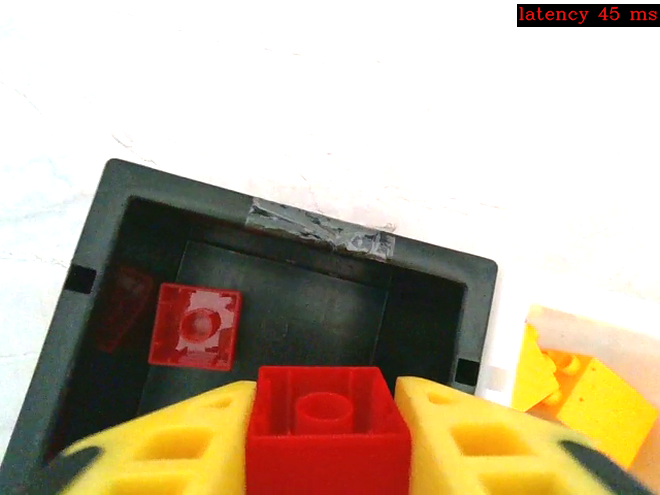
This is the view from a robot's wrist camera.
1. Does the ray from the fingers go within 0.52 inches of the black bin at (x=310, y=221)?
No
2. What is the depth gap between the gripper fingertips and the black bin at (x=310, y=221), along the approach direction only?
Approx. 1.6 inches
